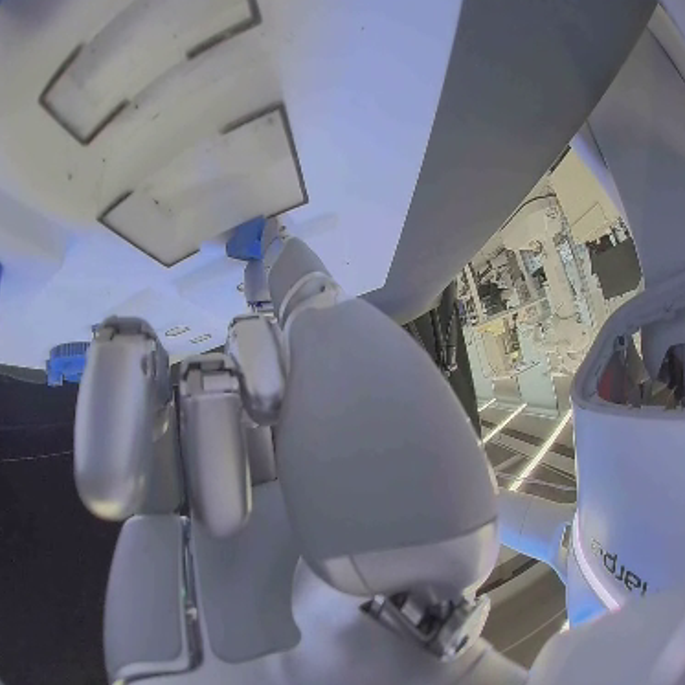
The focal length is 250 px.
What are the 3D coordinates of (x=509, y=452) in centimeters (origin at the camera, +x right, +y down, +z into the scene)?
(245.2, 129.3, 306.5)

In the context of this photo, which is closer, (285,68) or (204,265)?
(285,68)

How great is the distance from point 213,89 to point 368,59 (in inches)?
1.98

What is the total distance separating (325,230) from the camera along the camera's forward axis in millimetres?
148

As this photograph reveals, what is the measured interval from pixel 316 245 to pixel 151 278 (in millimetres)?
109

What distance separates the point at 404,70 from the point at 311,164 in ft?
0.165

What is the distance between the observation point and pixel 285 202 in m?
0.087

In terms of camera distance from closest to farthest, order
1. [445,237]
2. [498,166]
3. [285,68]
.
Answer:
[285,68] → [498,166] → [445,237]

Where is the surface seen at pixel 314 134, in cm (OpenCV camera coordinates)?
(-1.0, -6.6, 8.4)

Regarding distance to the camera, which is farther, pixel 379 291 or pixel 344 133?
pixel 379 291

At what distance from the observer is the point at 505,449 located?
3165 millimetres

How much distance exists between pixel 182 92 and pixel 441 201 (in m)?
0.165

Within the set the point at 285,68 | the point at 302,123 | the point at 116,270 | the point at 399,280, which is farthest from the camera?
the point at 399,280

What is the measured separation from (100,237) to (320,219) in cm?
11.9

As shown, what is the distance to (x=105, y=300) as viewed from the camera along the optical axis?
0.380 feet

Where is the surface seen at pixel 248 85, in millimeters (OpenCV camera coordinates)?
(-27, -62, 55)

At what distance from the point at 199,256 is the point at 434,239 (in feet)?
0.653

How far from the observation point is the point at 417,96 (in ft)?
0.258

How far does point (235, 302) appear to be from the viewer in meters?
0.184

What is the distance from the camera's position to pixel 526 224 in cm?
177.0

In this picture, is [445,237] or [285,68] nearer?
[285,68]

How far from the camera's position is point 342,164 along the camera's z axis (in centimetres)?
10.4

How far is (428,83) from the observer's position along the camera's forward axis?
74 millimetres
